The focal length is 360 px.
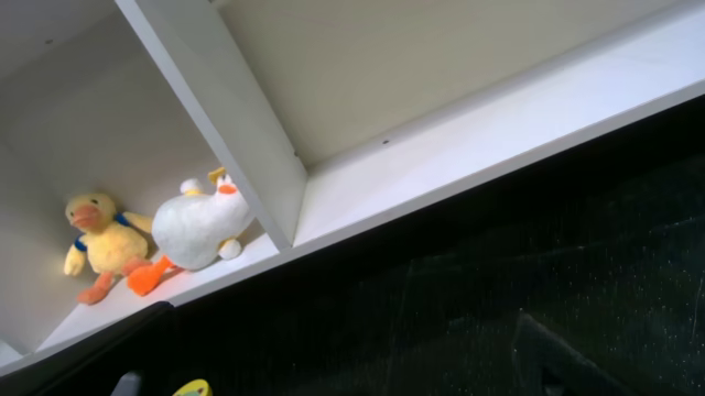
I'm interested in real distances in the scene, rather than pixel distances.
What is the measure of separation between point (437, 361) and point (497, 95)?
31.9 cm

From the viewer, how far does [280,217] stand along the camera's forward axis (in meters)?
0.342

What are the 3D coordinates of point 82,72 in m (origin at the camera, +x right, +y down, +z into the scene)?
(-0.312, -0.151, 0.417)

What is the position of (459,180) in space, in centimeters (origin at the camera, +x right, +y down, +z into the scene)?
(9.3, -1.8, 30.7)

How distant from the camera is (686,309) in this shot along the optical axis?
232 mm

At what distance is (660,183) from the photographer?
319 millimetres

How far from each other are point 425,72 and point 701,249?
33.0cm

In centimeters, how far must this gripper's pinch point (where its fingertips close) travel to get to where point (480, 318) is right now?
23.0

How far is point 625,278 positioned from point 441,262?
14.9 centimetres

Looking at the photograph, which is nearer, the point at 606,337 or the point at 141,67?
the point at 606,337

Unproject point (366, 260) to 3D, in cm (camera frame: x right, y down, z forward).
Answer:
(1.9, 6.8, 41.9)

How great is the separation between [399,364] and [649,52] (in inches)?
15.20

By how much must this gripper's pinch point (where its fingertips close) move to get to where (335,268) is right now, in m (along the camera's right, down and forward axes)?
(-0.018, 0.050, 0.333)

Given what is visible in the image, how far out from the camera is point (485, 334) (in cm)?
28.0

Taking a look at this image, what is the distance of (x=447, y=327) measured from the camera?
30.0cm

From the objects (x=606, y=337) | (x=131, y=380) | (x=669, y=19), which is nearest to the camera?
(x=131, y=380)

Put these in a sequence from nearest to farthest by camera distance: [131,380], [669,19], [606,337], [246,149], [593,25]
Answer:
[131,380], [606,337], [246,149], [669,19], [593,25]

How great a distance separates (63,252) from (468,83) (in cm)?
57.8

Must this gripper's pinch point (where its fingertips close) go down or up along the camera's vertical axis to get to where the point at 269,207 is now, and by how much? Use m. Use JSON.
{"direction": "up", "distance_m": 0.025}

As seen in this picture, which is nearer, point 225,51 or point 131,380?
point 131,380

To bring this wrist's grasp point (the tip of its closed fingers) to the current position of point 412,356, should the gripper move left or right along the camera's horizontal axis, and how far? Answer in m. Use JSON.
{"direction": "right", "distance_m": 0.050}

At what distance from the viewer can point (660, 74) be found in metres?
0.310

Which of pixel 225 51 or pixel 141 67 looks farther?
pixel 141 67

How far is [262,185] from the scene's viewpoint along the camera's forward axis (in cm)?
33.4

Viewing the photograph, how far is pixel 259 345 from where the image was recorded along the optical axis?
380mm

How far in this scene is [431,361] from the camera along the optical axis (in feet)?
0.924
